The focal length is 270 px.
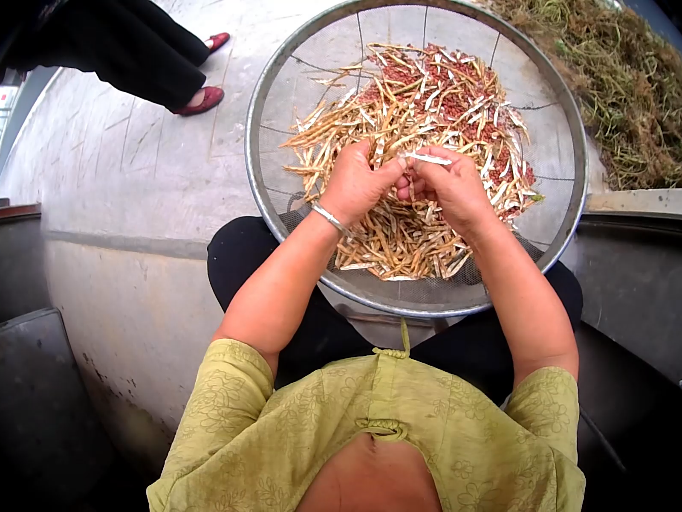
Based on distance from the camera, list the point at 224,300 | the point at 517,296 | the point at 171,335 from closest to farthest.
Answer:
the point at 517,296 → the point at 224,300 → the point at 171,335

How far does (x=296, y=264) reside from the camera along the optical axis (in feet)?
0.90

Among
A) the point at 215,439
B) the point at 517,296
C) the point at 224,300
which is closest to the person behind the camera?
the point at 215,439

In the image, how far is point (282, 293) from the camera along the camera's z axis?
0.922 ft

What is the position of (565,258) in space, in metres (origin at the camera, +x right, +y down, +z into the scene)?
(0.752, 0.002, 0.650)

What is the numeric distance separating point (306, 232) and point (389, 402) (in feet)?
0.63

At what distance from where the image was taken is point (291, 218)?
370 mm

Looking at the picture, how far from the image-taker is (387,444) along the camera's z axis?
7.86 inches

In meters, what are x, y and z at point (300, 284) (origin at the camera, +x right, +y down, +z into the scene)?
(-0.045, 0.032, 0.289)

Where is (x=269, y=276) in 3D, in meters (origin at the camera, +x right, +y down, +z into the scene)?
(-0.078, 0.023, 0.281)

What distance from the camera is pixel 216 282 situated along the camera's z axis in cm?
33.1

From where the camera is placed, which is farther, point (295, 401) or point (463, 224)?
point (463, 224)

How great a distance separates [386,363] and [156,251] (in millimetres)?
1032

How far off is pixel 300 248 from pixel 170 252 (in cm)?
87.5

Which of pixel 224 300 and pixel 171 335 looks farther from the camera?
pixel 171 335

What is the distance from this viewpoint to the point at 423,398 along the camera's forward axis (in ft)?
0.72

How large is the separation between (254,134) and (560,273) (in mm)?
498

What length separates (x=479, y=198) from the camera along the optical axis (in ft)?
0.77

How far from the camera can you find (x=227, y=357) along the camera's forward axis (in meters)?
0.26

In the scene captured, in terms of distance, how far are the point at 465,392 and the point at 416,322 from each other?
51.5 centimetres

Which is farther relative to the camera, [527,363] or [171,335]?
[171,335]

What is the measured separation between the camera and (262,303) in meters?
0.28

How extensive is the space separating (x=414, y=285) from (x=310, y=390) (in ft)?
0.75
